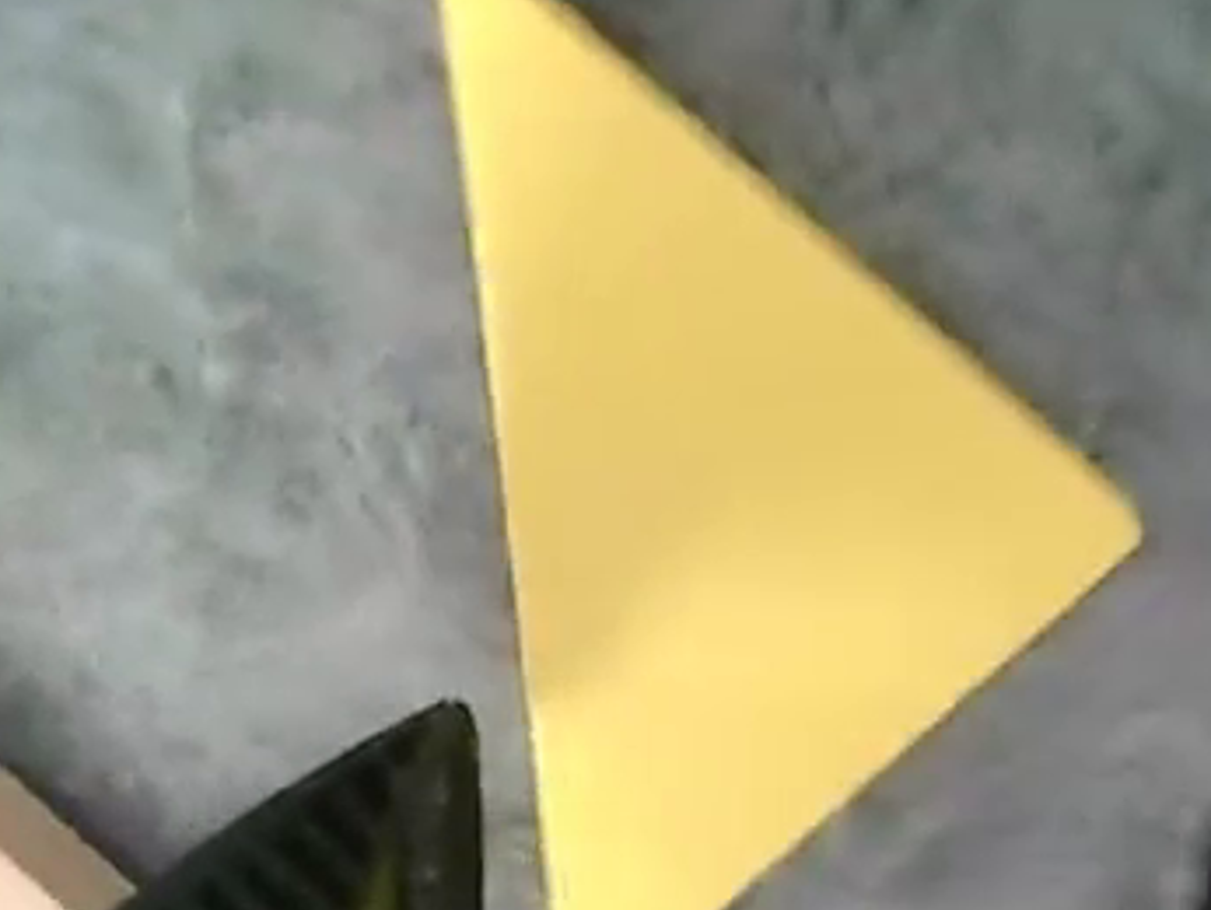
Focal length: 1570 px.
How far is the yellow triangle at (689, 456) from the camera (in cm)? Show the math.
True span ≈ 4.2 cm
Edges: (500, 480), (1039, 414)
Apparent span = √((1039 - 500)² + (480 - 414)²) = 543 px
Distance = focal length · true span / apparent span = 1570 · 4.2 / 543 = 12.1 cm
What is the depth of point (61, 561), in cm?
13.6
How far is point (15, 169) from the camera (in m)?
0.121
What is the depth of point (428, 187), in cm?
12.1
